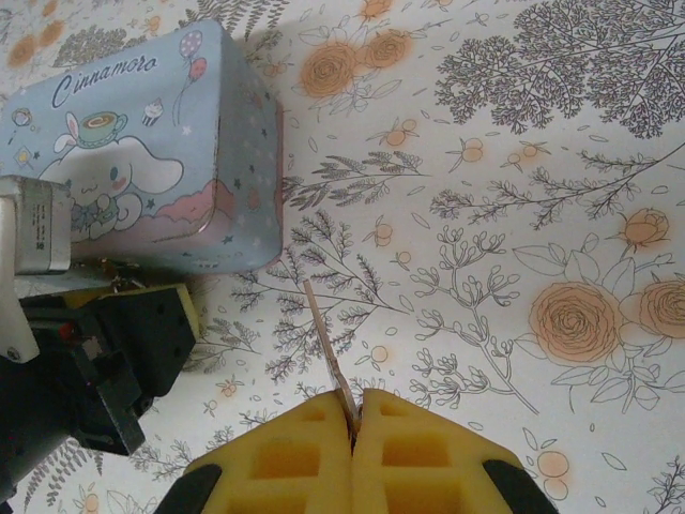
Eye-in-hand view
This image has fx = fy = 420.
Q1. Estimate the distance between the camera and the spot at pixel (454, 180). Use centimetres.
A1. 23.7

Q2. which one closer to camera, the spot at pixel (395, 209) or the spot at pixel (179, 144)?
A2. spot at pixel (179, 144)

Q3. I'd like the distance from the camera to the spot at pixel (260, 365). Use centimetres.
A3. 24.9

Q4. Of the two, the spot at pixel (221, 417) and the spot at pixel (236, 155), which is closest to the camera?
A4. spot at pixel (236, 155)

